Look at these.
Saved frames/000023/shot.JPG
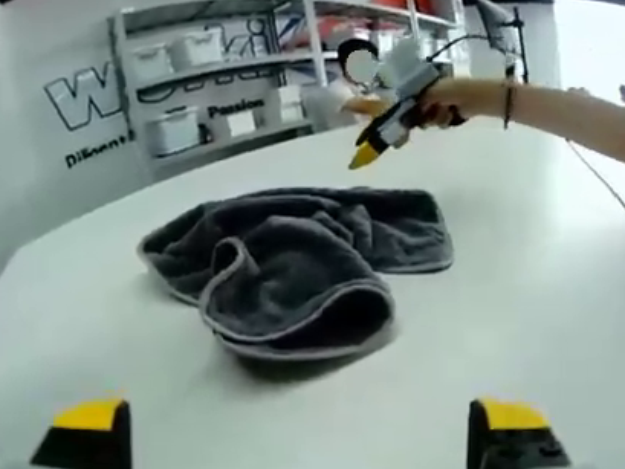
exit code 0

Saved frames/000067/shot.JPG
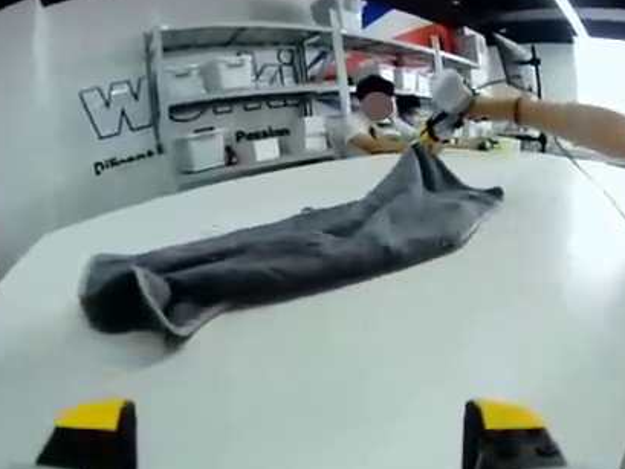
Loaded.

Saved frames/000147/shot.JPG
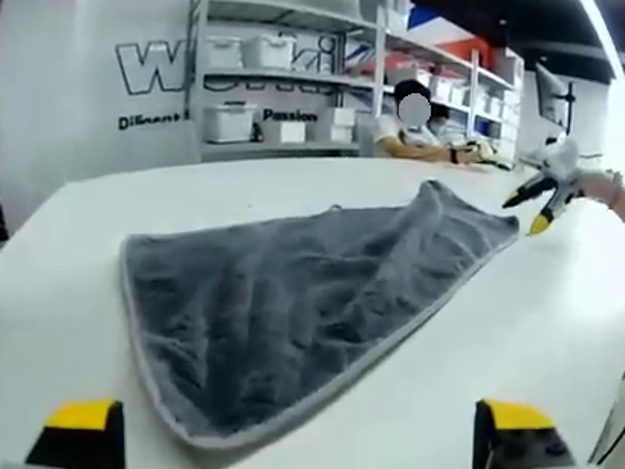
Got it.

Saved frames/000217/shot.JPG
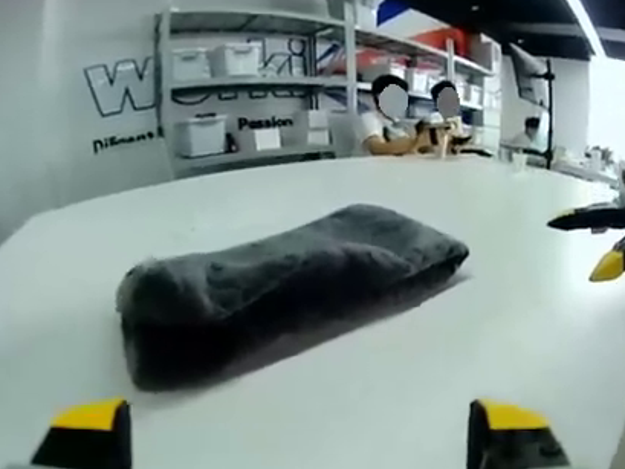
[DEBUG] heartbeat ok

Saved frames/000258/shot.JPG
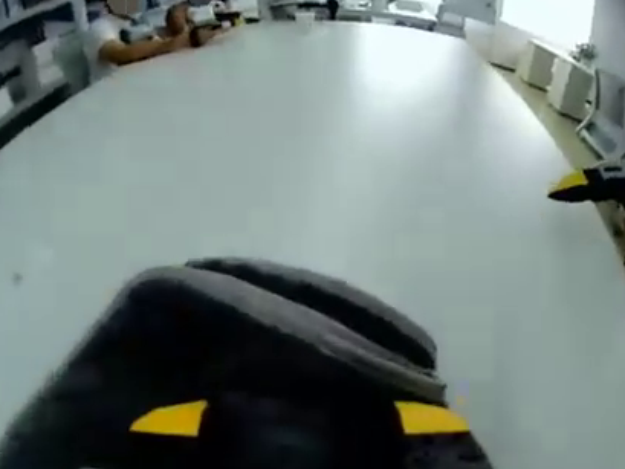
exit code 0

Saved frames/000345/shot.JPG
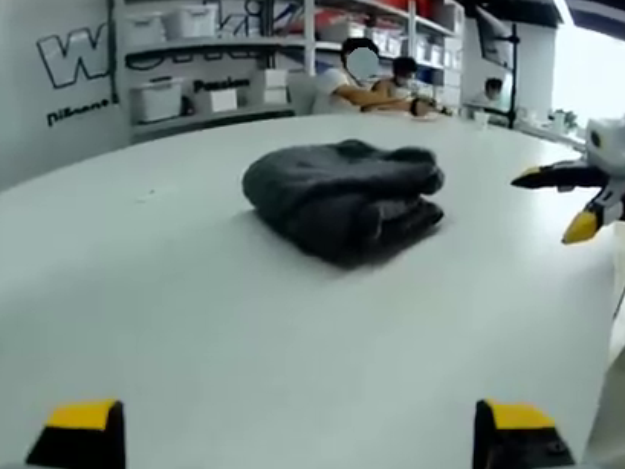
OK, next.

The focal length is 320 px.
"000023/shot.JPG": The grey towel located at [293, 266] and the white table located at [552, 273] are 279 mm apart.
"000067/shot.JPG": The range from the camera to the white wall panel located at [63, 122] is 1923 mm.
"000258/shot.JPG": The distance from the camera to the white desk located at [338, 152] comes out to 350 mm.
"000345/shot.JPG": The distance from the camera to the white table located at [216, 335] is 216 mm.
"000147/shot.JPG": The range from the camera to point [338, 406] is 188 mm.
